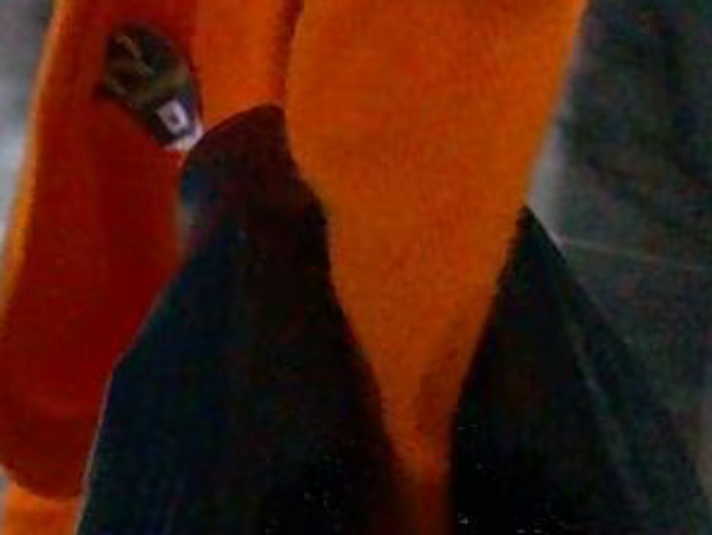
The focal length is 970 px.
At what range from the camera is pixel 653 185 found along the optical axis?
90.2 centimetres

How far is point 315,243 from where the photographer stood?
0.065m

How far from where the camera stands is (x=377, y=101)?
60 mm

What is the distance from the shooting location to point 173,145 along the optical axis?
115 mm

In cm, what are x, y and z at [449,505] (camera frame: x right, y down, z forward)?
(0.6, 1.5, 6.5)

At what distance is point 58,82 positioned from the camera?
0.351 feet

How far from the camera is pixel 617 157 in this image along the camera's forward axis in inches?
35.79

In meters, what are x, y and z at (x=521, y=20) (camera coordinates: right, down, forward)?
(0.010, -0.015, 0.059)

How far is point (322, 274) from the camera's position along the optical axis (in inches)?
2.52

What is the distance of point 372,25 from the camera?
0.194 feet

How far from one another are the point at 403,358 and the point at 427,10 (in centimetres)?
2.1

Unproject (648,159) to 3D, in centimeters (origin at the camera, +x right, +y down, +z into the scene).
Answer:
(26.7, -10.1, 91.2)

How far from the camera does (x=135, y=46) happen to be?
108mm
